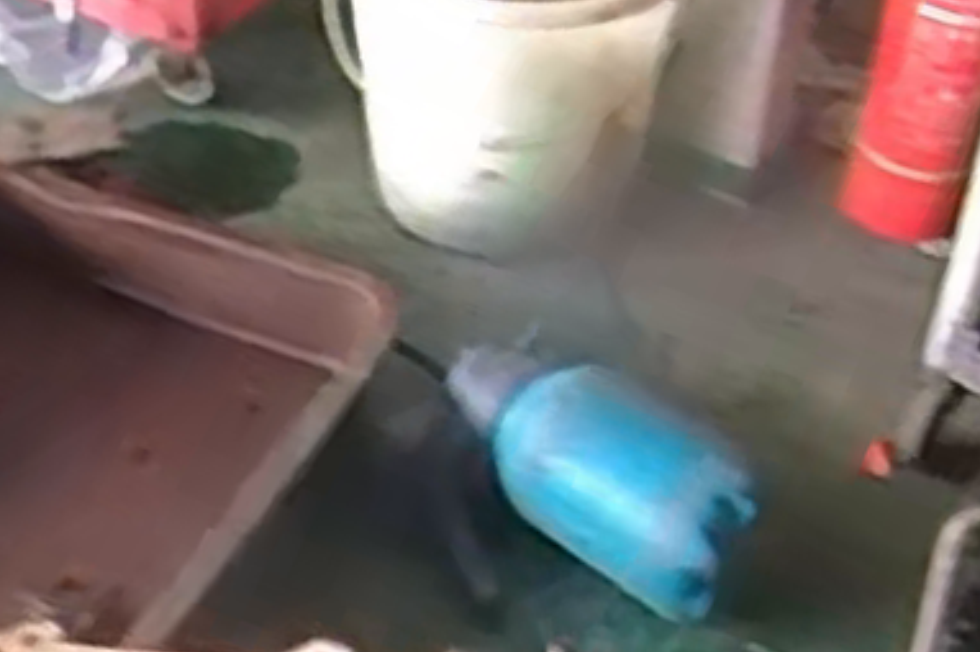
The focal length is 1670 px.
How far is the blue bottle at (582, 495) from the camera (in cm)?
126.7
